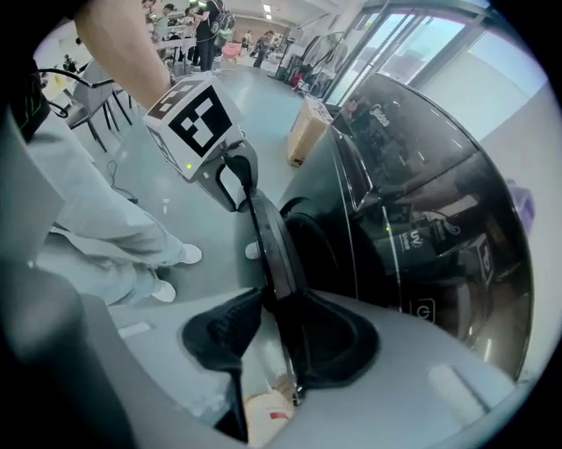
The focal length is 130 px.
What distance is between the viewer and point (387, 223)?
0.324 ft

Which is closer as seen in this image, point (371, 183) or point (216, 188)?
point (371, 183)

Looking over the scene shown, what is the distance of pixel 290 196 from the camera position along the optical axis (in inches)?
14.06

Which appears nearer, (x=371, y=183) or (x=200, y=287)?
(x=371, y=183)

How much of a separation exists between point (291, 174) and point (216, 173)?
1.057m

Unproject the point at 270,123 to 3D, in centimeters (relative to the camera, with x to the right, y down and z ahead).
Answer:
(-14.2, -120.4, 134.1)

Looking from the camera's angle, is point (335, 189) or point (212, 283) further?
point (212, 283)

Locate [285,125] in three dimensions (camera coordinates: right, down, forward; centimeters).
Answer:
(4.8, -122.8, 141.9)

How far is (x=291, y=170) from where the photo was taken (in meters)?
1.163

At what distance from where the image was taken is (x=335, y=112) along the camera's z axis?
836 millimetres

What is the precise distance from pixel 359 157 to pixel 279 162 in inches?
44.38

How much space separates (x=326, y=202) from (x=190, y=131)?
0.194 meters

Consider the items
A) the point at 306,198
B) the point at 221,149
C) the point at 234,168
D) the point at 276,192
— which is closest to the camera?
the point at 221,149

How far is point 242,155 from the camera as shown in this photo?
193 mm

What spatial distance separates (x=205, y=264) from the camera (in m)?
0.674

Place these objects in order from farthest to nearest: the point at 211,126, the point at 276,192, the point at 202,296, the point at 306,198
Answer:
the point at 276,192 > the point at 202,296 > the point at 306,198 > the point at 211,126

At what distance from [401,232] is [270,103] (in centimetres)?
231.9

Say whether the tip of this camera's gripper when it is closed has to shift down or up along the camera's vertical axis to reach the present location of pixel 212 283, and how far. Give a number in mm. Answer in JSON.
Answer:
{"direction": "down", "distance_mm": 275}

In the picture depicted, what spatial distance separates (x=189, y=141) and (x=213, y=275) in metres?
0.730

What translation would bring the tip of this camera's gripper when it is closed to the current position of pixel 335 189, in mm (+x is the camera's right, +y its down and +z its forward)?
(82, -102, 68)

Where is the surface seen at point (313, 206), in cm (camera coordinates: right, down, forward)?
(5.6, -3.3, 23.5)

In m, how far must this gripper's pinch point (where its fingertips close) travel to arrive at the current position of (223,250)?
0.722

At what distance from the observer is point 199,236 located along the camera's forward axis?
0.715 metres

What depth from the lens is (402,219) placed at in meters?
0.085

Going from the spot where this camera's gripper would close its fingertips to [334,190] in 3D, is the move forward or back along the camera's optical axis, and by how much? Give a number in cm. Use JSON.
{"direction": "forward", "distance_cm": 7.2}

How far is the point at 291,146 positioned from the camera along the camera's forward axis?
3.759 ft
